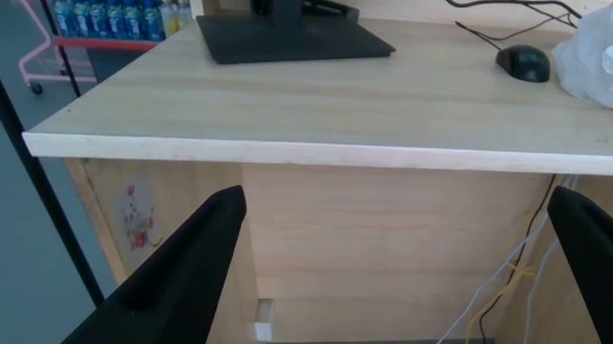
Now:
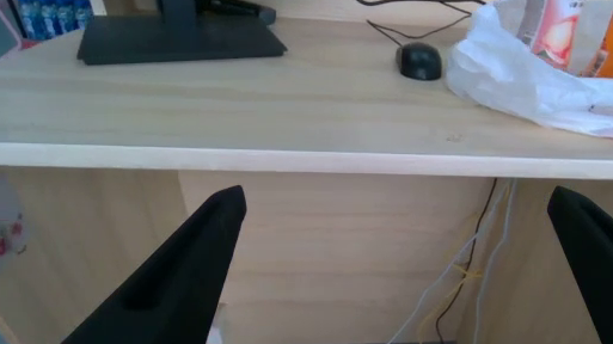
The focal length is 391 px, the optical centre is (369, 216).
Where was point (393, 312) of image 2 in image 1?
[438, 309]
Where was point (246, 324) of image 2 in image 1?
[293, 320]
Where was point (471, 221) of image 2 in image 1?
[525, 219]
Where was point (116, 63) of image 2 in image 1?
[241, 62]
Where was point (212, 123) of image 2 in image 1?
[372, 122]
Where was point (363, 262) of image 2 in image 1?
[415, 259]
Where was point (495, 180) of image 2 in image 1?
[554, 178]
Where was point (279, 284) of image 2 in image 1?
[329, 281]
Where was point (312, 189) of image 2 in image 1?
[374, 187]
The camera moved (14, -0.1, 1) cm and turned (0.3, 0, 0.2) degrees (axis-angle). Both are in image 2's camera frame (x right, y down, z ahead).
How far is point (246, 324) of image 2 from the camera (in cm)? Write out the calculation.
Same point in image 1: (293, 320)
Lens distortion: small
Corrected for the turn = (293, 320) rotated by (-0.3, 0, -0.2) degrees = (293, 322)
Parallax in x = 293 - 246 = 47 px
Pixels from centre = 293 - 369 = -76 px
Depth = (focal length * move right - pixels from centre * move ahead) / parallax = (391 * 14 - (-76) * 1) / 47 = (5474 - (-76)) / 47 = 5550 / 47 = 118.1 cm
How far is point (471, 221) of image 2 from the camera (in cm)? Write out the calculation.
Same point in image 1: (525, 219)
Lens distortion: small
Corrected for the turn = (525, 219) rotated by (-0.3, 0, -0.2) degrees = (525, 221)
Parallax in x = 525 - 471 = 54 px
Pixels from centre = 525 - 369 = 156 px
Depth = (focal length * move right - pixels from centre * move ahead) / parallax = (391 * 14 - 156 * 1) / 54 = (5474 - 156) / 54 = 5318 / 54 = 98.5 cm
